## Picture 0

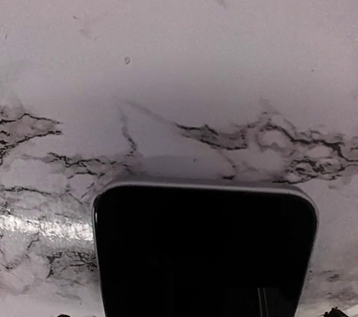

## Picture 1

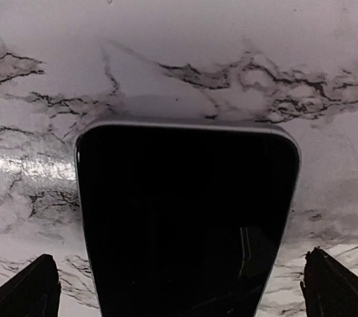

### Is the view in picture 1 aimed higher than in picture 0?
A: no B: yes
A

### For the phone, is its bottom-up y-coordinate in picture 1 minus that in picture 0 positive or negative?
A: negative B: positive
B

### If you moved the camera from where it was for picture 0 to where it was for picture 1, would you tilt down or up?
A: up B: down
B

